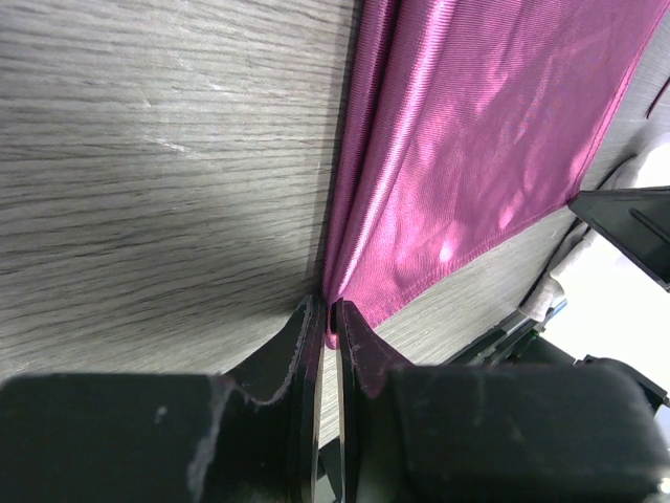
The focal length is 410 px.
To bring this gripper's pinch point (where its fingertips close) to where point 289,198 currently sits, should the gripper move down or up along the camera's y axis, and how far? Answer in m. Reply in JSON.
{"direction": "up", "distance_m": 0.034}

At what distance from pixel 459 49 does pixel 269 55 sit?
0.250 ft

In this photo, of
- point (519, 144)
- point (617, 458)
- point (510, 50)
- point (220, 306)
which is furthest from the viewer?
point (519, 144)

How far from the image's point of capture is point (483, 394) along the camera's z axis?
3.3cm

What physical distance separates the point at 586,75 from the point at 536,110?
5.7cm

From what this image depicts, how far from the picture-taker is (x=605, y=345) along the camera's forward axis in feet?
2.453

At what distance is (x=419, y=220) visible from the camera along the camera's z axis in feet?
0.566

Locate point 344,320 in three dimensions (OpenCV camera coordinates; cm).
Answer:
(0.2, 1.9, 11.6)

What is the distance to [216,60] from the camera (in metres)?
0.082

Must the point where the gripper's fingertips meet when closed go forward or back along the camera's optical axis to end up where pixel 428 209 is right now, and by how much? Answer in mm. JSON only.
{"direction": "forward", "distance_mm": 25}

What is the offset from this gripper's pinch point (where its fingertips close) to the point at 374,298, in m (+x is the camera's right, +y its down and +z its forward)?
(0.020, 0.001, 0.026)

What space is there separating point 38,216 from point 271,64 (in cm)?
5.6

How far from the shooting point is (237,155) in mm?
97

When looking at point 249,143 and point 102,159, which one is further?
point 249,143

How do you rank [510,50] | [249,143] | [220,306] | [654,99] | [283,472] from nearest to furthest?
[283,472] → [249,143] → [220,306] → [510,50] → [654,99]

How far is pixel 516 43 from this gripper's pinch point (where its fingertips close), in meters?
0.125

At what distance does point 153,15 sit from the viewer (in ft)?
0.231

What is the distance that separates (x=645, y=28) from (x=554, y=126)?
104mm

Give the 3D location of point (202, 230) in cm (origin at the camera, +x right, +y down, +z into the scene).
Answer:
(-3.3, -0.6, 10.1)

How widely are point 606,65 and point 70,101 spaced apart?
0.284 m

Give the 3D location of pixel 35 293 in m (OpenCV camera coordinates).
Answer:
(-0.060, 0.008, 0.081)

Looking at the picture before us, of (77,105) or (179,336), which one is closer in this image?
(77,105)

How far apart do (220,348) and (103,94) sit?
8.2 centimetres

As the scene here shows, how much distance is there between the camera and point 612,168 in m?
0.402

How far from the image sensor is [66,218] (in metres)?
0.078

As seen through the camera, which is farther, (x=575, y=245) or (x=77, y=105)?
(x=575, y=245)

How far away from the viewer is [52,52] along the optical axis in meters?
0.064
